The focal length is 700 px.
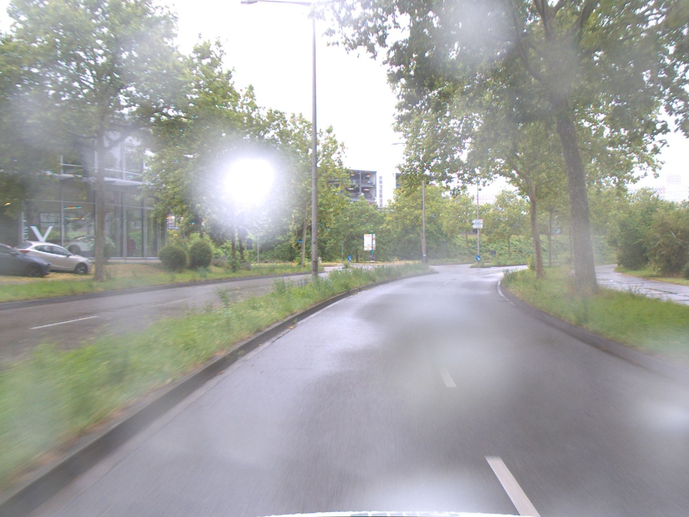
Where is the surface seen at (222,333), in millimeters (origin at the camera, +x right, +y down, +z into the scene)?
(-1839, 1077, 10595)

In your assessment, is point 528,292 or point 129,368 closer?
point 129,368

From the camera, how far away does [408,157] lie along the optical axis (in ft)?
121

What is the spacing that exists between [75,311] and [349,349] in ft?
31.6

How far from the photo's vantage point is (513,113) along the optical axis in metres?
23.5

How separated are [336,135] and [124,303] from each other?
38.4m

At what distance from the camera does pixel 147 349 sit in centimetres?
871

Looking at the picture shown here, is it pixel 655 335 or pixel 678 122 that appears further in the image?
pixel 678 122

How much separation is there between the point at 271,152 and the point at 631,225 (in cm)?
2535

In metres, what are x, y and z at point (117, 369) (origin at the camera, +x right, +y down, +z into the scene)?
(-2.22, 1.03, 6.90)

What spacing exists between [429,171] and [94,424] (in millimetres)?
33779

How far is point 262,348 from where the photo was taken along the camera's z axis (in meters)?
11.4

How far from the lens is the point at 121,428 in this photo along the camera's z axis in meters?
5.60

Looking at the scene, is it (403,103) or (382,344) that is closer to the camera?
(382,344)

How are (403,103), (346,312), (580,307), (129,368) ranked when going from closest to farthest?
(129,368), (580,307), (346,312), (403,103)

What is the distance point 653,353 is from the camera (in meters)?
10.2

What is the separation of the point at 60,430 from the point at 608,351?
360 inches

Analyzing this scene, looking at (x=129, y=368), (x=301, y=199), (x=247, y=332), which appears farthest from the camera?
(x=301, y=199)

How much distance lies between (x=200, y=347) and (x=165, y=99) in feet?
65.3

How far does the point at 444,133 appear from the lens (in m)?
35.1

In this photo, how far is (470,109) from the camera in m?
28.9

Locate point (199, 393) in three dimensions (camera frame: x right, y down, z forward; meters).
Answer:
(-1.58, 1.39, 7.62)

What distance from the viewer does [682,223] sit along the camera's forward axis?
120ft
